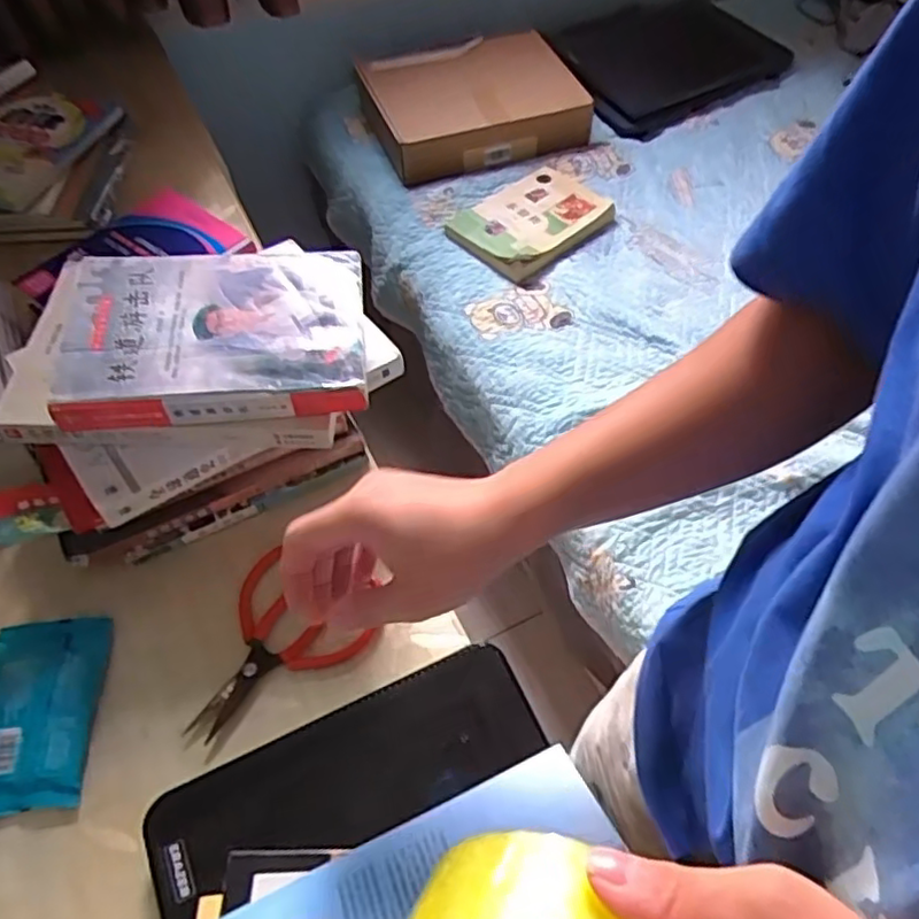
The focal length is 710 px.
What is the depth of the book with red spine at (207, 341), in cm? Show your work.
Endpoints: (57, 346), (364, 337)
Physical size ≈ 23.0 cm
Size in the image = √((364 - 57)² + (346 - 337)²) = 307 px
Depth = focal length · physical size / size in the image = 710 · 23.0 / 307 = 53.2 cm
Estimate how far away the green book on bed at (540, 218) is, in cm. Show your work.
Endpoints: (445, 229), (614, 206)
Physical size ≈ 28.2 cm
Size in the image = √((614 - 445)² + (229 - 206)²) = 171 px
Depth = focal length · physical size / size in the image = 710 · 28.2 / 171 = 117.1 cm
